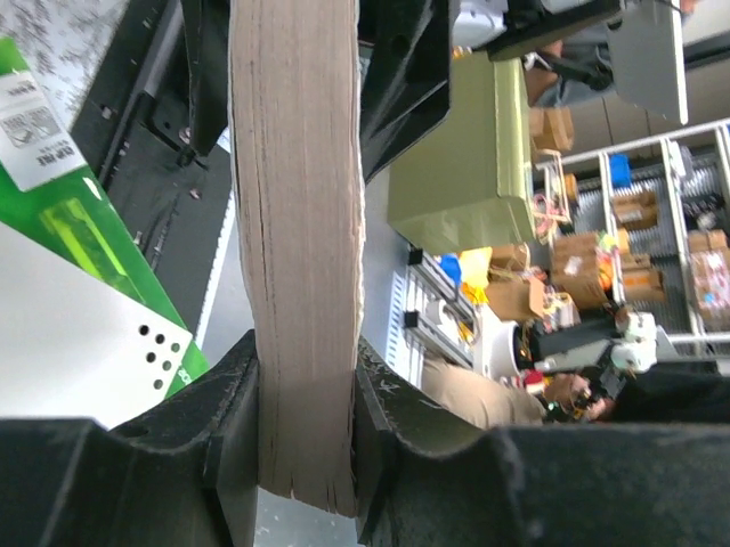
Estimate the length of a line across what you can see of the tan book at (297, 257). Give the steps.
True size ≈ 2.6 cm
Edges: (241, 259), (361, 255)
Apparent size = √((361 - 241)² + (259 - 255)²) = 120 px
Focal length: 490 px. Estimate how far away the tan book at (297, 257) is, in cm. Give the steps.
Depth = focal length · true size / apparent size = 490 · 2.6 / 120 = 10.6 cm
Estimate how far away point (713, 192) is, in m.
3.542
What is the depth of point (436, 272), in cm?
85.8
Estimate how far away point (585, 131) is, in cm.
418.5
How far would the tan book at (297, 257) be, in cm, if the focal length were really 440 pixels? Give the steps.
Depth = focal length · true size / apparent size = 440 · 2.6 / 120 = 9.5 cm
